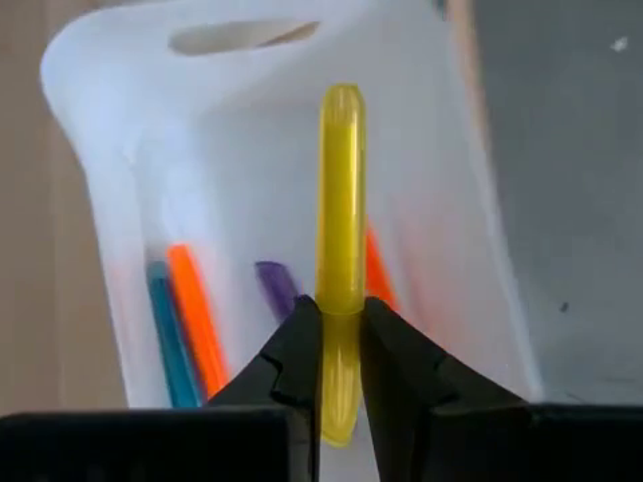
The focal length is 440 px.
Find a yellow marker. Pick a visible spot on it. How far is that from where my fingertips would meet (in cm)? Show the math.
Where the fingertips would meet: pixel (342, 316), depth ≈ 10.9 cm
Yellow marker: pixel (339, 293), depth ≈ 9.5 cm
Ahead = object depth - fingertip depth = 9.5 - 10.9 = -1.4 cm
Right of the fingertips ≈ -0.2 cm
Down from the fingertips ≈ -0.7 cm
Total distance = √(ahead² + right² + down²) = √((-1.4)² + (-0.2)² + (-0.7)²) = 1.6 cm
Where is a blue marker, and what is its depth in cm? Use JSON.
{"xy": [184, 392], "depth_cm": 19.7}
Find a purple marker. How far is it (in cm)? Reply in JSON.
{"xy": [273, 275], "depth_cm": 21.3}
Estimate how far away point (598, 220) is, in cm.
24.6
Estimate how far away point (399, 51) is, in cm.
16.4
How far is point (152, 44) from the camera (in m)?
0.15
